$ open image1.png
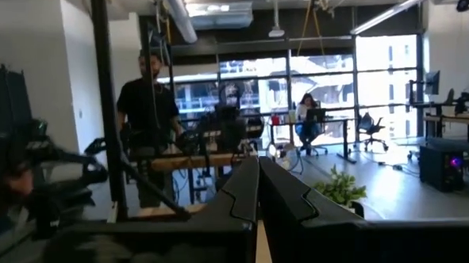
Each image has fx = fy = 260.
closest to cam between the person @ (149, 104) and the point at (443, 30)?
the person @ (149, 104)

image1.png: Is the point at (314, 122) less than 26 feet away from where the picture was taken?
yes

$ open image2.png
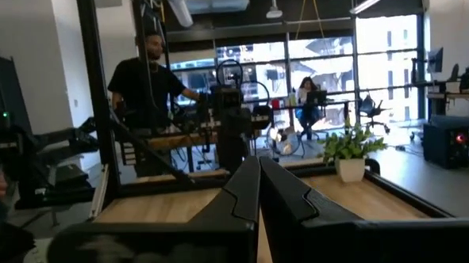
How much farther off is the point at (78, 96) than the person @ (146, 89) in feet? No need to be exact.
6 feet

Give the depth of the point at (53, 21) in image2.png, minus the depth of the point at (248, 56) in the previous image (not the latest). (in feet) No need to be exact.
-5 feet

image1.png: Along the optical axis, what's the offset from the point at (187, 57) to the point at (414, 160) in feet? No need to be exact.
-3 feet

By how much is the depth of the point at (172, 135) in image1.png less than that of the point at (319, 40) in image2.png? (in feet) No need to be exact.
8 feet

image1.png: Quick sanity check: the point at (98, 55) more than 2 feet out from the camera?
yes

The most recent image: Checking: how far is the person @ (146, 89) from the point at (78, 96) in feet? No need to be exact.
8 feet

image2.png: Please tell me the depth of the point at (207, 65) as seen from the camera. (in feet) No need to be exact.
16 feet

